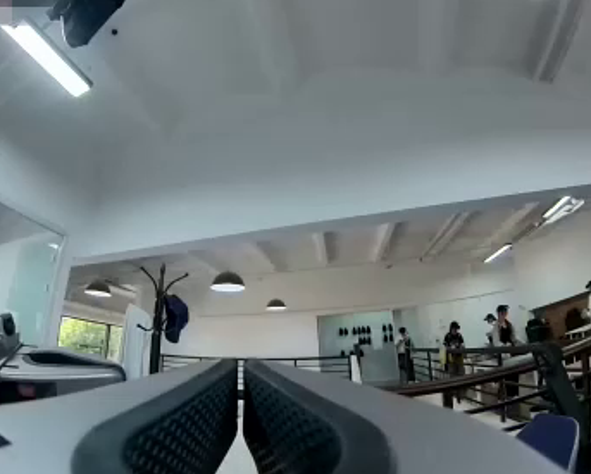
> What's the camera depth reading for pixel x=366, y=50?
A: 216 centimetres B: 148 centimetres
A
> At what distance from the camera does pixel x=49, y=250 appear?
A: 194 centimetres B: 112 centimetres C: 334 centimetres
A
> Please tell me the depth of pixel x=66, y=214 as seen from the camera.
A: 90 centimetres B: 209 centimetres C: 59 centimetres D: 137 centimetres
B
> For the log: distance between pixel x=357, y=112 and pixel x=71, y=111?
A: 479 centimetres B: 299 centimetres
B
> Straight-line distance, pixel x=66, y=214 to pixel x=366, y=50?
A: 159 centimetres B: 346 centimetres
B
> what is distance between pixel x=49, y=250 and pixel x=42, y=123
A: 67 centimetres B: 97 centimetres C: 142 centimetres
C
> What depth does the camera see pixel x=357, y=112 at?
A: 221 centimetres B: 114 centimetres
A
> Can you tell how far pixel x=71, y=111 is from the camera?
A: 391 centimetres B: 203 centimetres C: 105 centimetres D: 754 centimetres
B
